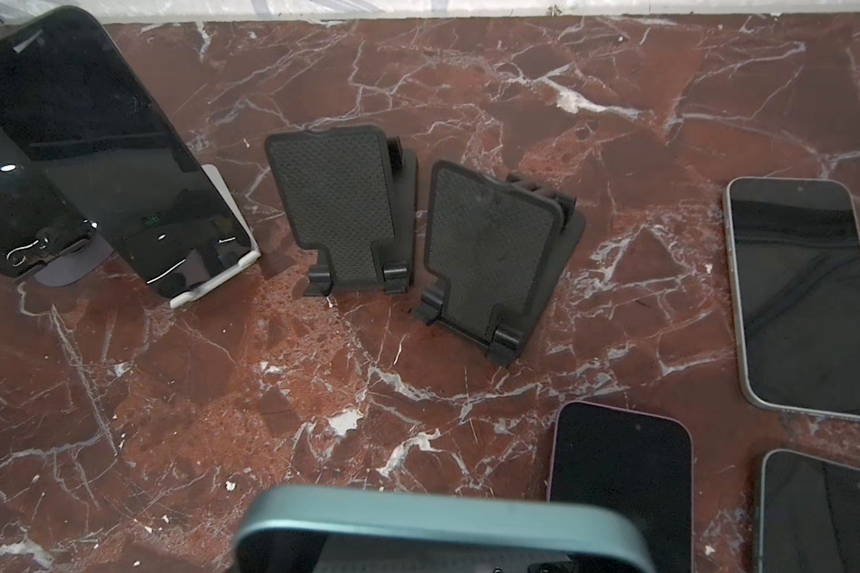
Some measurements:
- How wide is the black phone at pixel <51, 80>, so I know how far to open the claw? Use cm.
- 7.2 centimeters
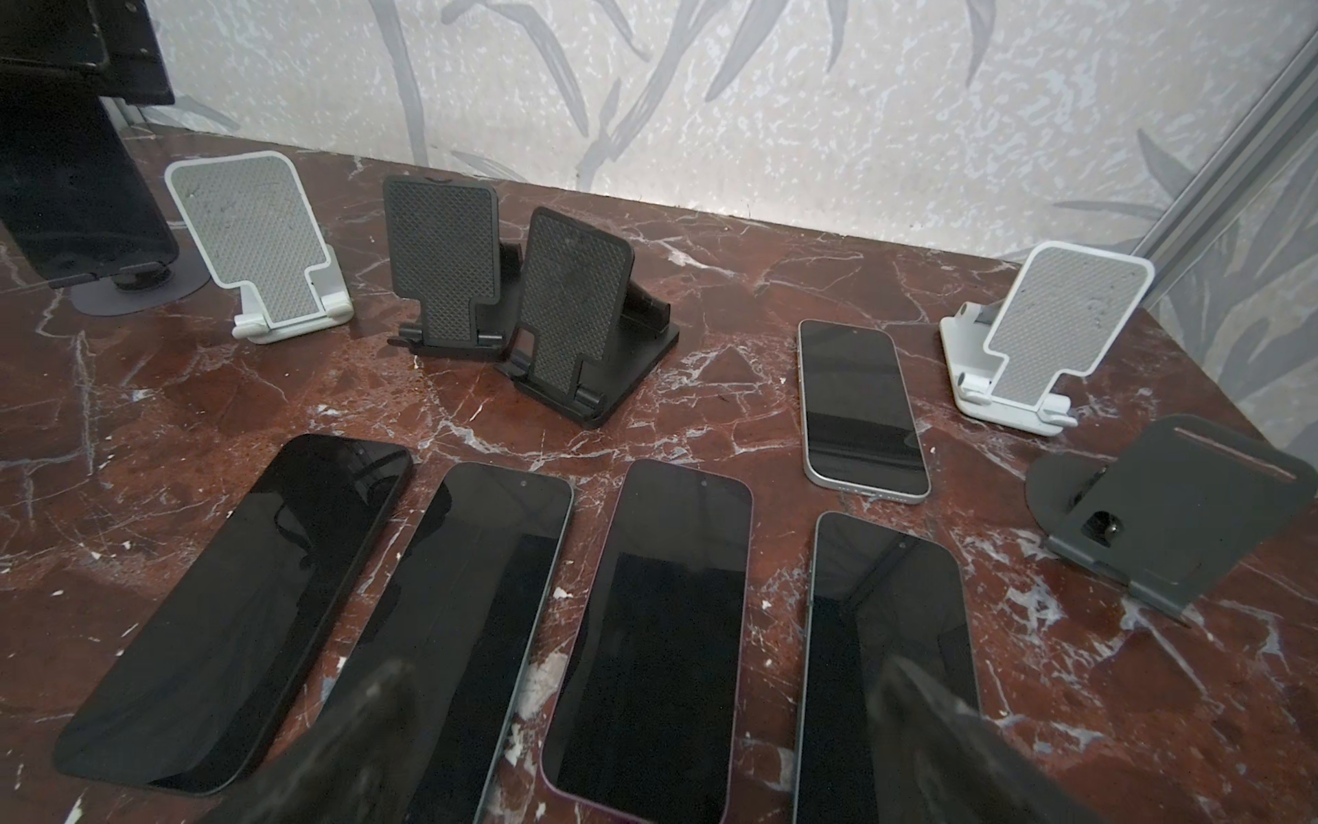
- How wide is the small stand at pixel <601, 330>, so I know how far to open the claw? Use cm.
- 10.2 centimeters
